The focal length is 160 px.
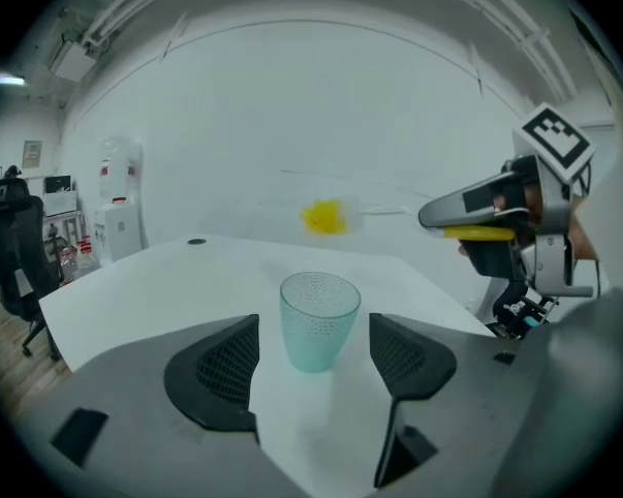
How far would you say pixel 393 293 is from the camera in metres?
0.342

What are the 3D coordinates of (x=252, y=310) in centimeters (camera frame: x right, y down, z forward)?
(-10.1, 10.6, 25.1)

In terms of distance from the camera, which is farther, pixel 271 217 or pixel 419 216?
pixel 271 217

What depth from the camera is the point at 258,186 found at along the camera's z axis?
2.400ft

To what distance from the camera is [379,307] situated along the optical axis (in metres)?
0.294

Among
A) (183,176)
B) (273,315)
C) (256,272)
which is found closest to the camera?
(273,315)

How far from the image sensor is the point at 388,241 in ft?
2.566

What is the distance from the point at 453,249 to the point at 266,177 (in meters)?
1.182

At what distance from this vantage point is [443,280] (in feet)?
2.729

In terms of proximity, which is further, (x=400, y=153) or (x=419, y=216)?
(x=400, y=153)

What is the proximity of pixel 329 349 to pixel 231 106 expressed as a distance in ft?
3.530

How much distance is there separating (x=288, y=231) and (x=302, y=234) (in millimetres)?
70

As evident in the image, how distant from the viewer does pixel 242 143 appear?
2.185 feet

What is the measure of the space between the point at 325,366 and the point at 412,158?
3.100 feet

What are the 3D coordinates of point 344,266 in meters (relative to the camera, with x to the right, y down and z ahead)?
(0.102, 0.053, 0.473)

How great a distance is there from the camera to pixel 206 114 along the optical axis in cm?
60.7

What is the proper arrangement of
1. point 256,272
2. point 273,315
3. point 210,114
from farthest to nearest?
point 210,114 > point 256,272 > point 273,315

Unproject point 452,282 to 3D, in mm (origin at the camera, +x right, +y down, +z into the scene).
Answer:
(953, 241, 835)

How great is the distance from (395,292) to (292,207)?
0.597 m

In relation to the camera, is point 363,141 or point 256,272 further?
point 363,141

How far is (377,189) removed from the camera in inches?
28.16

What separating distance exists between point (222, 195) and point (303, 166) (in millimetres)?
456

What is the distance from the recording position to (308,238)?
0.796 m
